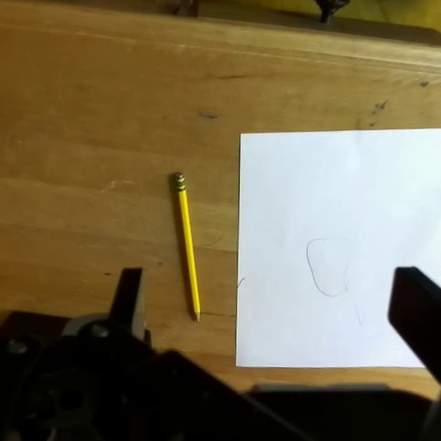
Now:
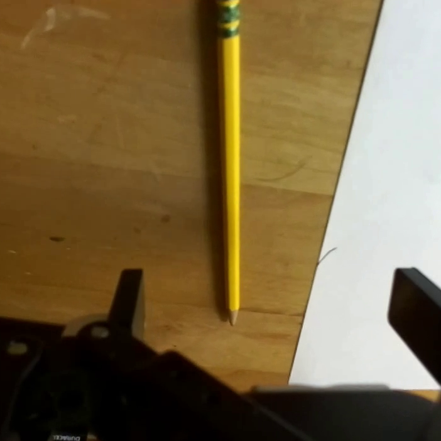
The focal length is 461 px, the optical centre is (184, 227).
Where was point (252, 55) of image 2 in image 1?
[192, 196]
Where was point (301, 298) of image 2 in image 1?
[232, 306]
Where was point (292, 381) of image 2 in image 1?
[237, 361]
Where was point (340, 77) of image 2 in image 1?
[229, 203]
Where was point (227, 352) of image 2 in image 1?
[197, 341]
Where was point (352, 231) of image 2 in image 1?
[251, 269]
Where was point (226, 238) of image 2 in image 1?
[189, 272]
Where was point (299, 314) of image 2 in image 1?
[233, 316]
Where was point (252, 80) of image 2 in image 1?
[193, 204]
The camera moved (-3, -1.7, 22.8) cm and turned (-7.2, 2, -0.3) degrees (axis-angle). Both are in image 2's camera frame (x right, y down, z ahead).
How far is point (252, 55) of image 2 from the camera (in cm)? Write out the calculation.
In image 1: (192, 196)
Lens distortion: small
With the camera's turn undone = (192, 196) rotated by (7.2, -2, 0.3) degrees = (176, 137)
Parallax in y = 137 - 55 = 82 px
Pixels from centre = 137 - 227 = -90 px
Depth = (focal length × move down - pixels from centre × move ahead) / parallax = (461 × (-1.7) - (-90) × 22.8) / 82 = (-783.7 - (-2052)) / 82 = 1268.3 / 82 = 15.5 cm
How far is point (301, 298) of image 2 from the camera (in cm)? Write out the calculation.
In image 1: (232, 306)
Lens distortion: small
With the camera's turn undone = (232, 306) rotated by (7.2, -2, 0.3) degrees = (215, 247)
Parallax in x = 215 - 301 = -86 px
Pixels from centre = 215 - 184 = 31 px
Depth = (focal length × move right - pixels from centre × move ahead) / parallax = (461 × (-3) - 31 × 22.8) / (-86) = (-1383 - 706.8) / (-86) = -2089.8 / (-86) = 24.3 cm
